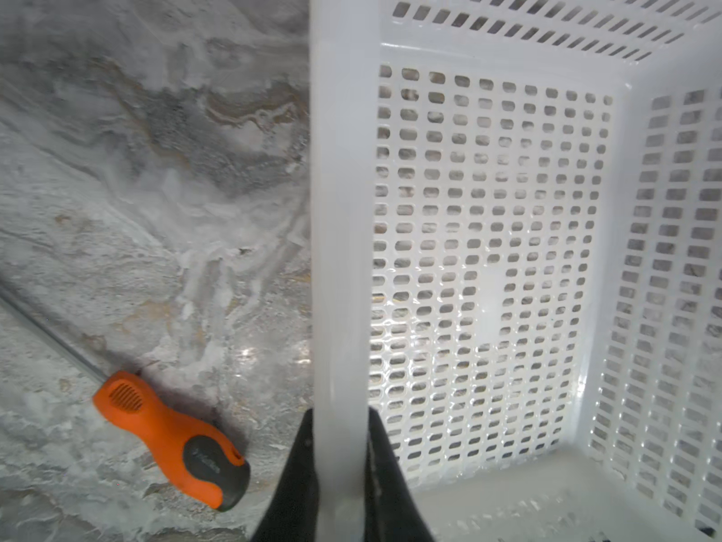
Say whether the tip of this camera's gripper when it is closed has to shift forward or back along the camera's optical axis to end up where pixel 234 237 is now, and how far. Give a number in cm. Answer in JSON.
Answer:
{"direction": "forward", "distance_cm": 8.8}

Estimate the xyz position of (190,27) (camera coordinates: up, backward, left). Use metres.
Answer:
(0.126, -0.156, 0.095)

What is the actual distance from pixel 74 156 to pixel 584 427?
0.40 meters

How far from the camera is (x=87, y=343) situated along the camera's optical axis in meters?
0.18

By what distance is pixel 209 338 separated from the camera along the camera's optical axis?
7.73 inches

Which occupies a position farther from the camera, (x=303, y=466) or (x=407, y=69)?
(x=407, y=69)

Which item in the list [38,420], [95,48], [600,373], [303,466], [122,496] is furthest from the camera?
[600,373]

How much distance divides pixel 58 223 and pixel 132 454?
0.491 feet

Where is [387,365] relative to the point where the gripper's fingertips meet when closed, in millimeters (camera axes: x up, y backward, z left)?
(-14, -116, -23)

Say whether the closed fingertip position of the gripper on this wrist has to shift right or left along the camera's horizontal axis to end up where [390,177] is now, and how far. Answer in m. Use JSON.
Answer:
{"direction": "right", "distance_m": 0.023}

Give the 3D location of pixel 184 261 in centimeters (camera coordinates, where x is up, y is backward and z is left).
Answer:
(0.6, -18.3, 11.1)

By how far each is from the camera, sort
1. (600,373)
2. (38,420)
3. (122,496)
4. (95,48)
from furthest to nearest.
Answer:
(600,373) → (122,496) → (38,420) → (95,48)

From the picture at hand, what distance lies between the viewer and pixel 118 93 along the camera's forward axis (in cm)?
15.7

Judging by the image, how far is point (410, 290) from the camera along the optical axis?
0.20 metres

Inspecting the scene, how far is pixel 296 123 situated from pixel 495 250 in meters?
0.15

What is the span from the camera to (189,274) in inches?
7.29

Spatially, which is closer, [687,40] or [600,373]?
[687,40]

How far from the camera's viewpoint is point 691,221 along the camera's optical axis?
0.19 metres

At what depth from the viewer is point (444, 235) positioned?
0.20 m

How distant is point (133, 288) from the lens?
0.593 ft

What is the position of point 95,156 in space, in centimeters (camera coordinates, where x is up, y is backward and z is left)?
(6.1, -16.1, 15.2)

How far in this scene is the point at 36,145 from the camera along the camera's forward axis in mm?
155

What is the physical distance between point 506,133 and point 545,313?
127mm

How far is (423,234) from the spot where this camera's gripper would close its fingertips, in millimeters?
128

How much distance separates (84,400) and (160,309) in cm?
7.7

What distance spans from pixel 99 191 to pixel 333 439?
0.19 m

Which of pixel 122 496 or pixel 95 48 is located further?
pixel 122 496
